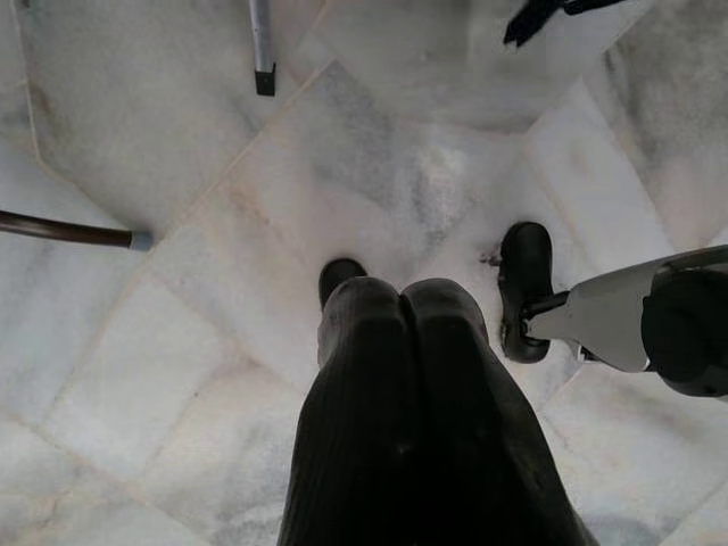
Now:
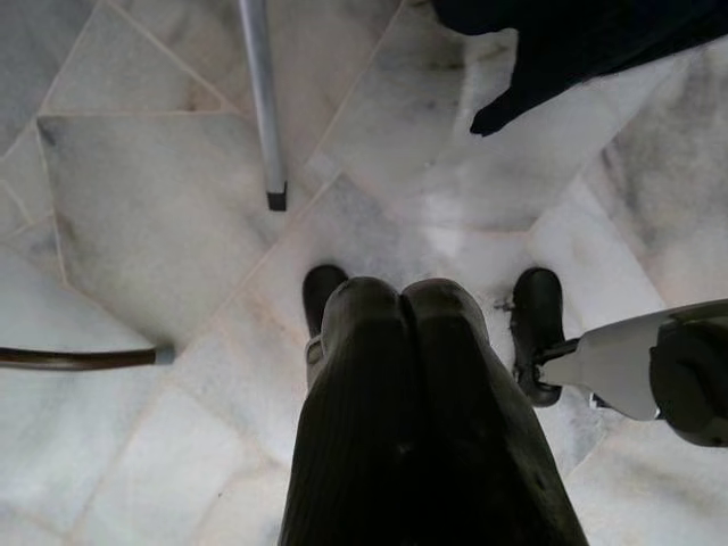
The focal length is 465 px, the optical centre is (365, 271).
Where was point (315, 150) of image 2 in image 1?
[307, 33]
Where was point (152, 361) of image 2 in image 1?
[129, 245]
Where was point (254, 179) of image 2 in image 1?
[241, 60]
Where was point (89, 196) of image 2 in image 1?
[65, 67]
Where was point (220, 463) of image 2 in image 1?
[196, 361]
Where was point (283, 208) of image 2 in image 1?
[272, 93]
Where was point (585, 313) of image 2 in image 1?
[578, 224]
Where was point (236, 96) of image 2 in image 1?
out of view
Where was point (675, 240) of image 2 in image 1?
[675, 154]
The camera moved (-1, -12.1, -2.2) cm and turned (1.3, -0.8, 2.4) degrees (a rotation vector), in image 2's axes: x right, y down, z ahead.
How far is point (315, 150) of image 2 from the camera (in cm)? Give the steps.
In image 1: (307, 33)
Lens distortion: small
Without the rotation = (307, 33) rotated by (-1.3, 0.8, -2.4) degrees = (305, 49)
Disparity in y = 49 - 150 = -101 px
Pixels from centre = 49 - 271 = -222 px
Depth = (focal length · move down - pixels from centre · move ahead) / disparity = (465 · (-12.1) - (-222) · (-2.2)) / (-101) = (-5626.5 - 488.4) / (-101) = -6114.9 / (-101) = 60.5 cm
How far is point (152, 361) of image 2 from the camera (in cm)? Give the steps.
In image 1: (129, 245)
Lens distortion: small
Without the rotation = (129, 245) rotated by (-1.3, 0.8, -2.4) degrees = (137, 265)
Disparity in y = 265 - 361 = -96 px
Pixels from centre = 265 - 271 = -6 px
Depth = (focal length · move down - pixels from centre · move ahead) / disparity = (465 · (-12.1) - (-6) · (-2.2)) / (-96) = (-5626.5 - 13.2) / (-96) = -5639.7 / (-96) = 58.7 cm
